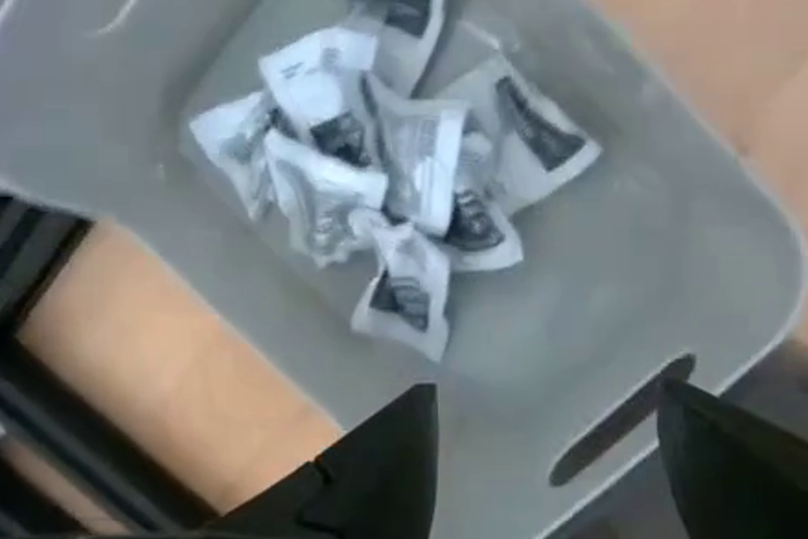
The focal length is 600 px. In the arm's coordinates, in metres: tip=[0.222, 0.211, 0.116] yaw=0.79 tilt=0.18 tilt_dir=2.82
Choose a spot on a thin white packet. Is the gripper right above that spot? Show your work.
Thin white packet: pixel (551, 151)
Where the gripper would land: (543, 291)
Gap right in the picture ~ 0.002 m
Gap up in the picture ~ 0.050 m
Picture right, in the arm's axes = (cos(yaw), sin(yaw)) = (cos(0.79), sin(0.79)) = (0.704, 0.710)
Picture up, in the arm's axes = (-sin(yaw), cos(yaw)) = (-0.710, 0.704)
Move = gap right * picture right + gap up * picture up = 0.002 * (0.704, 0.710) + 0.050 * (-0.710, 0.704) = (-0.034, 0.037) m
Target = tip + move = (0.222, 0.211) + (-0.034, 0.037) = (0.188, 0.248) m
Length of the move = sqrt((-0.034)**2 + 0.037**2) = 0.050 m
Lined up (within 0.02 m)? 0.050 >= 0.02, so no
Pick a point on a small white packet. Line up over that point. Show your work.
Small white packet: pixel (416, 124)
Where the gripper would land: (543, 291)
Gap right in the picture ~ -0.041 m
Gap up in the picture ~ 0.059 m
Picture right, in the arm's axes = (cos(yaw), sin(yaw)) = (cos(0.79), sin(0.79)) = (0.704, 0.710)
Picture up, in the arm's axes = (-sin(yaw), cos(yaw)) = (-0.710, 0.704)
Move = gap right * picture right + gap up * picture up = -0.041 * (0.704, 0.710) + 0.059 * (-0.710, 0.704) = (-0.071, 0.012) m
Target = tip + move = (0.222, 0.211) + (-0.071, 0.012) = (0.151, 0.223) m
Length of the move = sqrt((-0.071)**2 + 0.012**2) = 0.072 m
Already lined up (within 0.02 m)? 0.072 >= 0.02, so no
